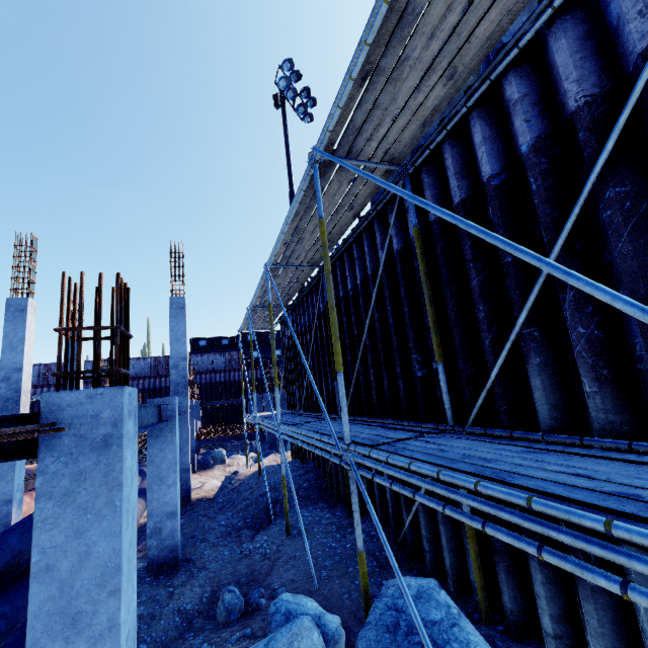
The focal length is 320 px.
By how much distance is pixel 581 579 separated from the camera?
2.94m

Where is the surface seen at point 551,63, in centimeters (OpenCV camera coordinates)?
(218, -250, 310)

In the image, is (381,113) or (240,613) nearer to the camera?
(381,113)

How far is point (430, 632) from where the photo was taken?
2.71m

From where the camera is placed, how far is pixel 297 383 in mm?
12086

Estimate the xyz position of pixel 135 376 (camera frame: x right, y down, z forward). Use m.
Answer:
(-20.69, 5.71, 35.50)

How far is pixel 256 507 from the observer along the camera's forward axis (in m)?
9.21

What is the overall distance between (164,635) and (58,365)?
4788 mm

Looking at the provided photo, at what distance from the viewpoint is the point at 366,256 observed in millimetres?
6621

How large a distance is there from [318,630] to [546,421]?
311 centimetres

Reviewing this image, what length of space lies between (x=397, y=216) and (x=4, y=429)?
5.48 metres

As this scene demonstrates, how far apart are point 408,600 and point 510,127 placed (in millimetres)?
4705

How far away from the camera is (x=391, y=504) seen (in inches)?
238

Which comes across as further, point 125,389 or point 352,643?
point 352,643

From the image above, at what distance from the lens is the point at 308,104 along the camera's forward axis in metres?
16.7

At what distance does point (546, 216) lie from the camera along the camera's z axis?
10.3ft

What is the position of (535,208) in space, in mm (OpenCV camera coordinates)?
(2133, -1171, 3273)

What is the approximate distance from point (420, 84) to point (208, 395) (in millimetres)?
35812

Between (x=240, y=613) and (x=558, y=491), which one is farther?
(x=240, y=613)

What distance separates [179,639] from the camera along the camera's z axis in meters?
4.81

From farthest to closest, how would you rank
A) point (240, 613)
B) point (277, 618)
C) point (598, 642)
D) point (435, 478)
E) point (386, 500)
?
point (386, 500) → point (240, 613) → point (277, 618) → point (598, 642) → point (435, 478)

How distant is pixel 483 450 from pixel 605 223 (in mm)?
2208

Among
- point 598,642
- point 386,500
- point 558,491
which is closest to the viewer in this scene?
point 558,491
